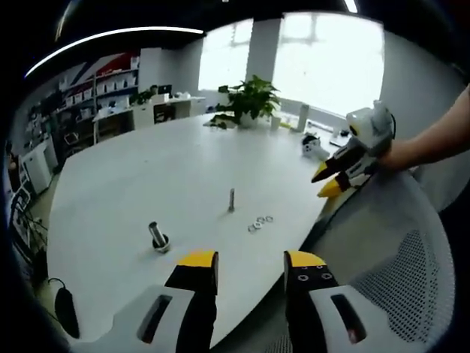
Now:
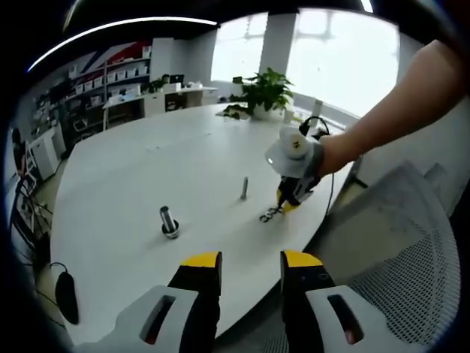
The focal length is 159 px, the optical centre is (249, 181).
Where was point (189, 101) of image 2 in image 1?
[178, 112]
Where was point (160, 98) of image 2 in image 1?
[148, 109]
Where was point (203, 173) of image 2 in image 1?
[191, 186]
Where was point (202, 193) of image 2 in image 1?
[190, 206]
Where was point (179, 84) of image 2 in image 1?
[167, 95]
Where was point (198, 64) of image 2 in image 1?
[185, 74]
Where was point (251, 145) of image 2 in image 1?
[239, 154]
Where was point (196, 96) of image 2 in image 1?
[184, 106]
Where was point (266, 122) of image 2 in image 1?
[253, 130]
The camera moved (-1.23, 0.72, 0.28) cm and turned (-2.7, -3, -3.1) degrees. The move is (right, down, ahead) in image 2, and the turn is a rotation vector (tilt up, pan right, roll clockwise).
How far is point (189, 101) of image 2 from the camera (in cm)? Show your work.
Match in image 1: (178, 112)
Lens distortion: too large to triangulate
Estimated depth ≈ 310.4 cm
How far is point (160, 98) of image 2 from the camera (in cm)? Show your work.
Match in image 1: (148, 109)
Lens distortion: too large to triangulate
Estimated depth ≈ 224.3 cm
